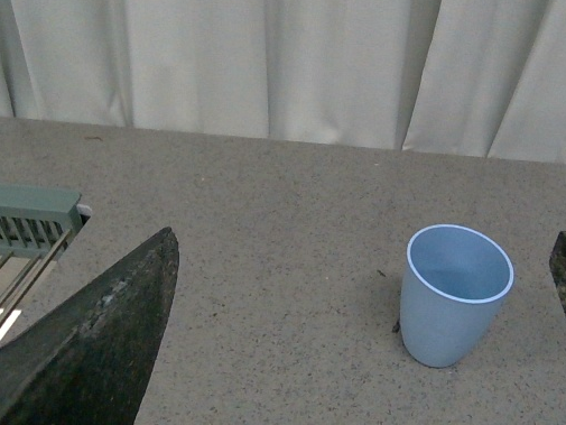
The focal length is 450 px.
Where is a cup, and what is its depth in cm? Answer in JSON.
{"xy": [458, 278], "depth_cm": 38.7}
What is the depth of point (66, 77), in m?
0.64
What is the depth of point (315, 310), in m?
0.41
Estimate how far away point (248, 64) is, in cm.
60.8
